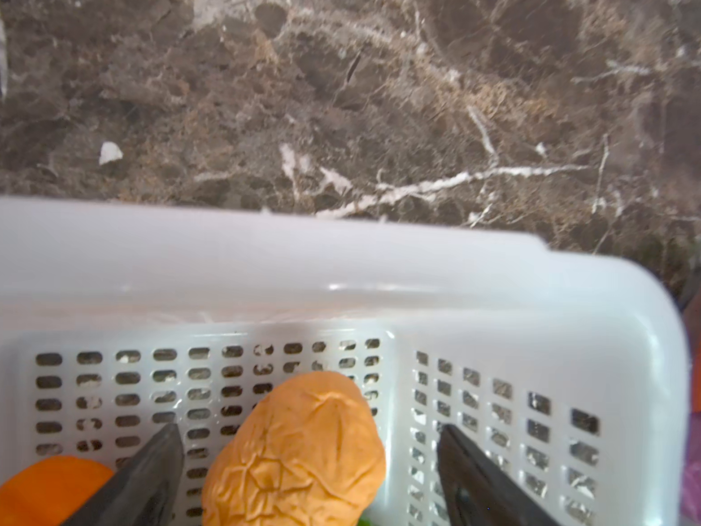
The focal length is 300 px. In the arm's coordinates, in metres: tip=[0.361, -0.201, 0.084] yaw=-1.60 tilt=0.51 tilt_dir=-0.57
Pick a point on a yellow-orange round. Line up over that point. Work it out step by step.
Yellow-orange round: at (293, 461)
Spot straight below the gripper: (294, 419)
Gap right in the image ≈ -0.002 m
Gap up in the image ≈ -0.010 m
Image right, in the arm's axes = (cos(yaw), sin(yaw)) = (cos(-1.60), sin(-1.60)) = (-0.029, -1.000)
Image up, in the arm's axes = (-sin(yaw), cos(yaw)) = (1.000, -0.029)
Move = gap right × image right + gap up × image up = -0.002 × (-0.029, -1.000) + (-0.010) × (1.000, -0.029) = (-0.010, 0.002) m
Goal = tip + move = (0.361, -0.201) + (-0.010, 0.002) = (0.351, -0.199) m
Length of the move = √((-0.010)² + 0.002²) = 0.010 m
Lined up to begin with (within 0.02 m)? 0.010 < 0.02, so yes
